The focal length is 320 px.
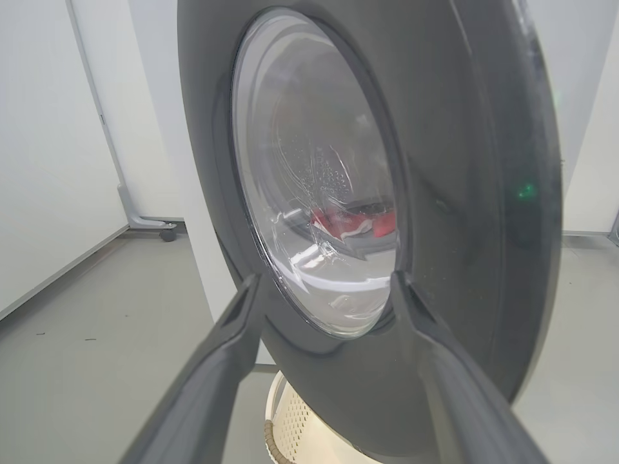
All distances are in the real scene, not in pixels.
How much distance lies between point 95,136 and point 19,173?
1.045ft

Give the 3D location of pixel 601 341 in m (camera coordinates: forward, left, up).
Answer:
(0.699, -0.713, -0.265)

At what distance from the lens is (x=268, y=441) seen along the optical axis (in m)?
0.393

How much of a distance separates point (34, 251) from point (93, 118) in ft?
1.649

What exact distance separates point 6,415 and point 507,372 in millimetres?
938

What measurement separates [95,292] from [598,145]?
1655 millimetres

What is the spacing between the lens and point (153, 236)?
1410 millimetres

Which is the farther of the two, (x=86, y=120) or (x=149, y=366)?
(x=86, y=120)

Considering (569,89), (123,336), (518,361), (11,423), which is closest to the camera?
(518,361)

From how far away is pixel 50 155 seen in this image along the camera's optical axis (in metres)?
1.001

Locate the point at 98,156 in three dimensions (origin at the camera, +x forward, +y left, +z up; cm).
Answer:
(118.8, 76.8, 27.3)

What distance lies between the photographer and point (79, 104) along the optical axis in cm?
109.6

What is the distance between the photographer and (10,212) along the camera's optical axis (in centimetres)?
88.7

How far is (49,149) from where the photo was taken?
0.996 metres

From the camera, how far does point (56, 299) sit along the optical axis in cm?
101.7

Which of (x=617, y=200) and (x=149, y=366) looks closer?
(x=149, y=366)

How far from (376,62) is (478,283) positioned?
0.100 meters

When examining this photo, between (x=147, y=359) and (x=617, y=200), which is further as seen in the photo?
(x=617, y=200)

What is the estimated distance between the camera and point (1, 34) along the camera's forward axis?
2.756 ft

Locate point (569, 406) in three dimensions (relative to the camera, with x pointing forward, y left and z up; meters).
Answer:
(0.556, -0.507, -0.341)

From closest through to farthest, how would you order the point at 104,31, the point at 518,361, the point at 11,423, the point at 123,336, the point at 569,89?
the point at 518,361 → the point at 569,89 → the point at 11,423 → the point at 123,336 → the point at 104,31

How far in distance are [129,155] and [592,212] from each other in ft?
5.548

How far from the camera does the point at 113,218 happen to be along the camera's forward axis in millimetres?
1269
